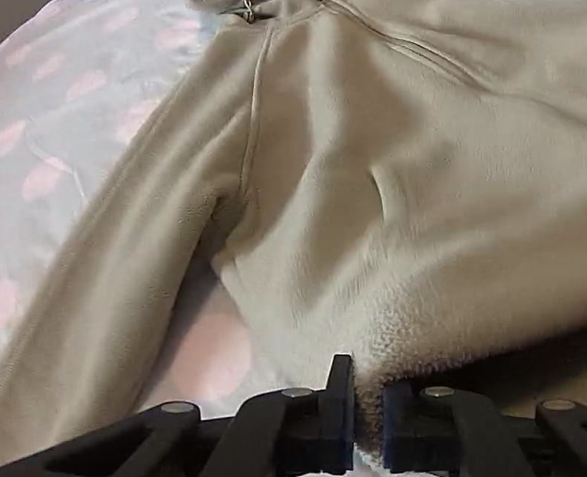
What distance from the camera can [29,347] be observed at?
433 mm

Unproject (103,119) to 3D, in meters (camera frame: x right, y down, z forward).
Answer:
(-0.238, -0.143, 0.642)

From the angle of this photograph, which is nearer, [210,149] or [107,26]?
[210,149]

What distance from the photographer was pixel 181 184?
44.2cm

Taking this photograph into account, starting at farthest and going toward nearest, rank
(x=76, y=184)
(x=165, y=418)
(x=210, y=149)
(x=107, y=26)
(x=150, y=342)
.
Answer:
(x=107, y=26) > (x=76, y=184) > (x=210, y=149) > (x=150, y=342) > (x=165, y=418)

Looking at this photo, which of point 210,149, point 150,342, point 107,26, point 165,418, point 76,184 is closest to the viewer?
point 165,418

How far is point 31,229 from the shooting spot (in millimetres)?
570

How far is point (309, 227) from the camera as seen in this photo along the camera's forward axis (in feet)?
1.300

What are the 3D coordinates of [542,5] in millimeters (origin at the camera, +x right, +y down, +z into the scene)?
(233, -226, 456)

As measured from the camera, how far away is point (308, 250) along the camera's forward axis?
1.270 ft

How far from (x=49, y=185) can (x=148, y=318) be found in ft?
1.002

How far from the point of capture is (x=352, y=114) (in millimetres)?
451

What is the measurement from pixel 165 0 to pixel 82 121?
27.0 cm

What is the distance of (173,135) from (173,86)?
12.3 centimetres

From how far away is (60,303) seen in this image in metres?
0.458

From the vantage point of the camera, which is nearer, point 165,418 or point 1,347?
point 165,418

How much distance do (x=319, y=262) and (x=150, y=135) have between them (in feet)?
0.860

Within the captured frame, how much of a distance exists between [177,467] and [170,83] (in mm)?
604

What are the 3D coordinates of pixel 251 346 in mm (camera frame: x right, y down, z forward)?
(-31, 77, 388)

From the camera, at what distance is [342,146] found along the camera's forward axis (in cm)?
43.3

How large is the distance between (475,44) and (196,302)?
331 mm

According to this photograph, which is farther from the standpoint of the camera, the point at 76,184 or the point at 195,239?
the point at 76,184

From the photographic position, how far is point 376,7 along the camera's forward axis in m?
0.543
